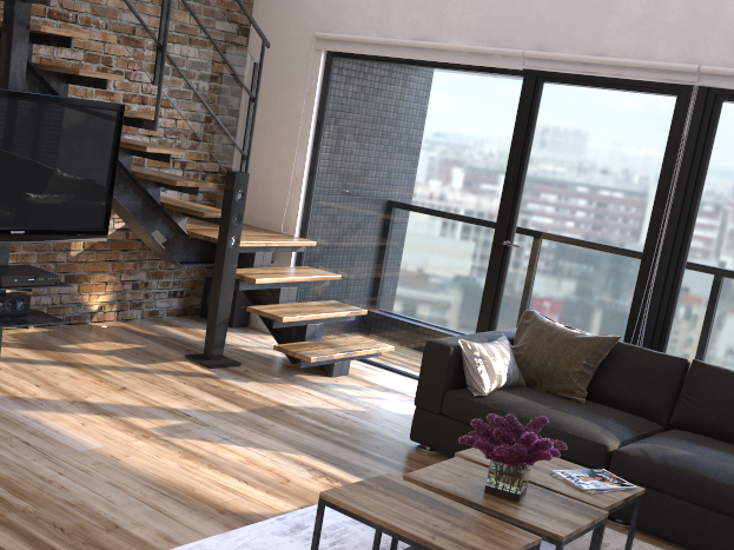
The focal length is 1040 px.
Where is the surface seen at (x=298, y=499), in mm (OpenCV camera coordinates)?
(-293, 967, 4441)

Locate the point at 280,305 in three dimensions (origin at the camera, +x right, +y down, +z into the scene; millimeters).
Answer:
(-560, 199, 6771)

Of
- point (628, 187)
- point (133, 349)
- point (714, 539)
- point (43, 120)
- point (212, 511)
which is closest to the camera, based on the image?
point (212, 511)

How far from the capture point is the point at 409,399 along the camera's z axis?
6.40m

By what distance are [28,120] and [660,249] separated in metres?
3.43

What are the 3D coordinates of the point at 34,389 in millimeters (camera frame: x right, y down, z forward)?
(-1745, 598, 5351)

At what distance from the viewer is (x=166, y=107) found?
23.5 ft

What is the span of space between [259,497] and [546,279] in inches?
106

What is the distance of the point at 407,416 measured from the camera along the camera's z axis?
6.03 m

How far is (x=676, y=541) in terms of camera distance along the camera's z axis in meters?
4.64

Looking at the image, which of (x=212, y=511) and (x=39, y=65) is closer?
(x=212, y=511)

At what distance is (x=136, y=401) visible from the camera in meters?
5.45

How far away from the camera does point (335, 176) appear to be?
7319mm

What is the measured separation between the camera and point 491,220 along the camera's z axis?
6.61m

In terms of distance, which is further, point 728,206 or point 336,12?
point 336,12

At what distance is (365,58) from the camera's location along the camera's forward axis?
7.12 meters

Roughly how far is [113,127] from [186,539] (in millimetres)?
2622

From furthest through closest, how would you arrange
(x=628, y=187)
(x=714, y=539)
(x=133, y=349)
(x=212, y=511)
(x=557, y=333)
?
(x=133, y=349) > (x=628, y=187) > (x=557, y=333) > (x=714, y=539) > (x=212, y=511)

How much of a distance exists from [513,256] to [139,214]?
2.35m

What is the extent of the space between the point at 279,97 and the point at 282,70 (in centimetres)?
19

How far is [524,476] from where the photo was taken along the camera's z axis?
3828 millimetres

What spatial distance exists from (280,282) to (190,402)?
1362 millimetres

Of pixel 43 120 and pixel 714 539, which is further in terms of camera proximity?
pixel 43 120
